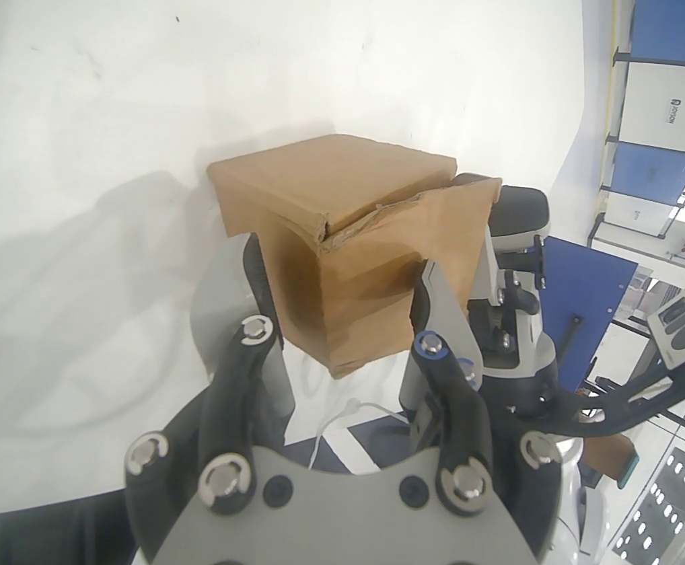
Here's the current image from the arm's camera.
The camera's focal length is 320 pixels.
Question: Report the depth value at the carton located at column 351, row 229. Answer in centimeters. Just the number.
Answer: 10.6

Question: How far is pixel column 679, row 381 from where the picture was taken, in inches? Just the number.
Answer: 5.5

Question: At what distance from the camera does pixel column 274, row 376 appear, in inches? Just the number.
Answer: 3.6

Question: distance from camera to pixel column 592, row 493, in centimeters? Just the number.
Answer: 22.5

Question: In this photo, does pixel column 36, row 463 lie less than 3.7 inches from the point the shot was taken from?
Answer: No.

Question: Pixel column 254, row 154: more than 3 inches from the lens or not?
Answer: Yes.

